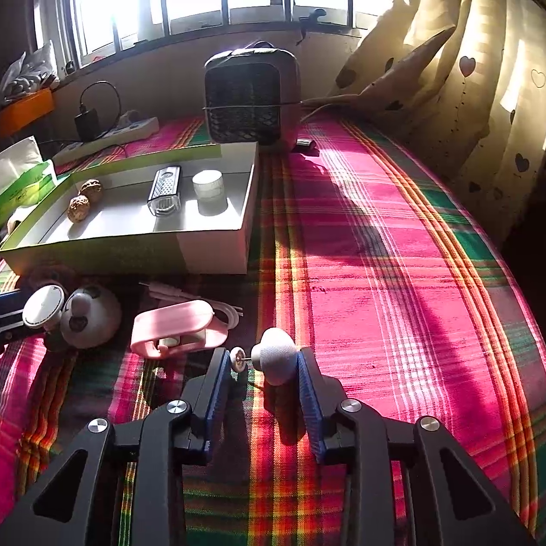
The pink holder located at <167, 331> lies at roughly 11.8 cm from the camera.
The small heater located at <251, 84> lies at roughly 22.0 cm from the camera.
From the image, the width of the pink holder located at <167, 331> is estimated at 2.4 cm.
